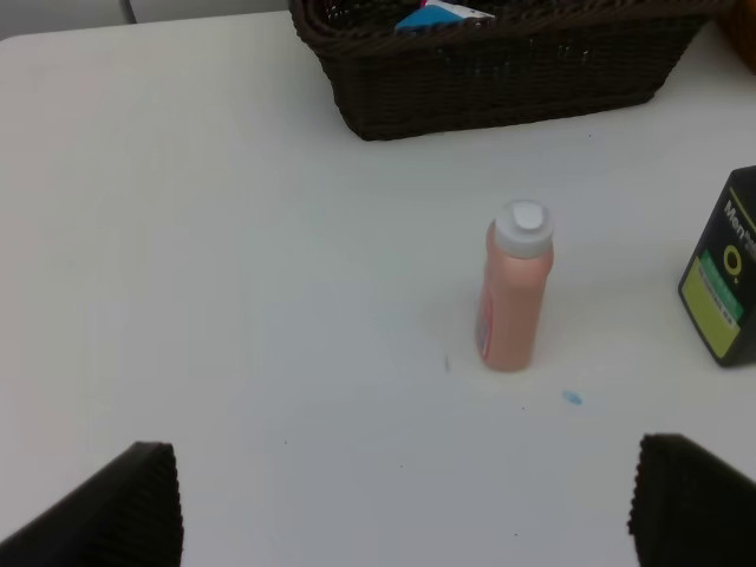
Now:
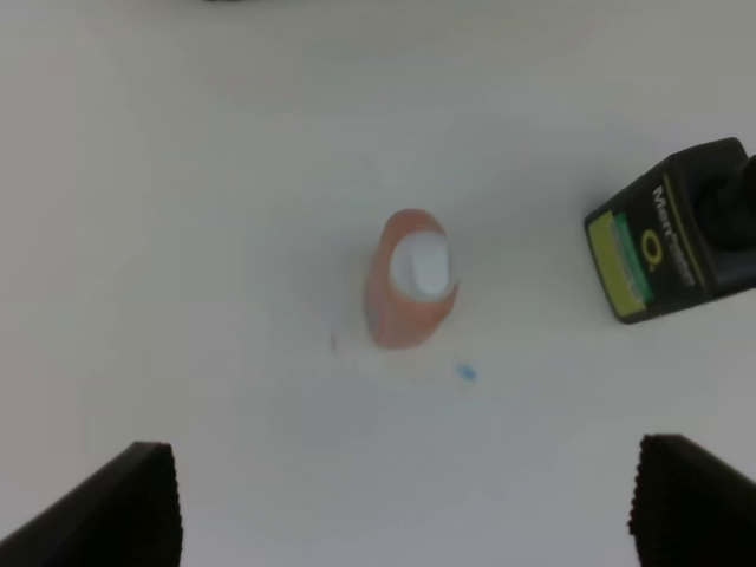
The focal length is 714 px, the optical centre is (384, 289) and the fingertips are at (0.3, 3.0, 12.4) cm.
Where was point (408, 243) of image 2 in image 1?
[510, 206]
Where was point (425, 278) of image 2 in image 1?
[523, 216]
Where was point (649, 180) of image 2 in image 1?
[720, 201]
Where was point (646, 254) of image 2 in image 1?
[729, 270]
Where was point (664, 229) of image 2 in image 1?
[738, 234]
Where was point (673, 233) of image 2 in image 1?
[746, 232]
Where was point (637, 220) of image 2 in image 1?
[717, 247]
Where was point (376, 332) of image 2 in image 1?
[485, 348]
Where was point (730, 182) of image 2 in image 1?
out of view
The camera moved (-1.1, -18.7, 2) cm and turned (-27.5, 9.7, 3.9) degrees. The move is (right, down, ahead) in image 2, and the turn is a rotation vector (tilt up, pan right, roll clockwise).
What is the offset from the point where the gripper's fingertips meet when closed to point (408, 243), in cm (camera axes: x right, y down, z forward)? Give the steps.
In image 1: (510, 206)
Lens distortion: small
With the camera's turn undone = (510, 206) rotated by (27.5, -9.7, -3.9) degrees = (378, -197)
Parallax in y = -197 - 243 = -440 px
Pixels from centre = -197 - 289 = -486 px
Depth = (focal length * move down - pixels from centre * move ahead) / parallax = (714 * (-18.7) - (-486) * 2) / (-440) = (-13351.8 - (-972)) / (-440) = -12379.8 / (-440) = 28.1 cm
Right of the camera = (x - centre x) * depth / focal length = (408 - 384) * 28.1 / 714 = 0.9 cm
Down from the camera = (y - centre y) * depth / focal length = (243 - 289) * 28.1 / 714 = -1.8 cm
From the fingertips = (right, down, depth) - fingertips = (0.9, -1.8, 28.1) - (0.3, 3.0, 12.4) = (0.6, -4.8, 15.7) cm
If I closed now, would that point be between the fingertips? no
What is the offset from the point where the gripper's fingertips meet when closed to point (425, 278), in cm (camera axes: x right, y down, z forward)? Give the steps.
In image 1: (523, 216)
Lens distortion: small
With the camera's turn undone = (523, 216) rotated by (27.5, -9.7, -3.9) degrees = (393, -183)
Parallax in y = -183 - 278 = -461 px
Pixels from centre = -183 - 289 = -472 px
Depth = (focal length * move down - pixels from centre * move ahead) / parallax = (714 * (-18.7) - (-472) * 2) / (-461) = (-13351.8 - (-944)) / (-461) = -12407.8 / (-461) = 26.9 cm
Right of the camera = (x - centre x) * depth / focal length = (425 - 384) * 26.9 / 714 = 1.5 cm
Down from the camera = (y - centre y) * depth / focal length = (278 - 289) * 26.9 / 714 = -0.4 cm
From the fingertips = (right, down, depth) - fingertips = (1.5, -0.4, 26.9) - (0.3, 3.0, 12.4) = (1.2, -3.4, 14.5) cm
If I closed now, would that point be between the fingertips? no
